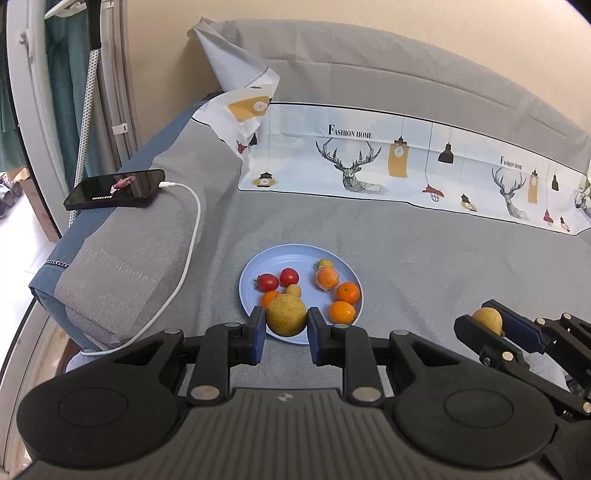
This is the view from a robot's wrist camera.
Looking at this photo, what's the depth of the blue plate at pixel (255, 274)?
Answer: The depth is 453 millimetres.
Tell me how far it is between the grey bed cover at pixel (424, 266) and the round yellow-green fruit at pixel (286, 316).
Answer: roughly 475 millimetres
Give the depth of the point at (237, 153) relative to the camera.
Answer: 597 millimetres, roughly.
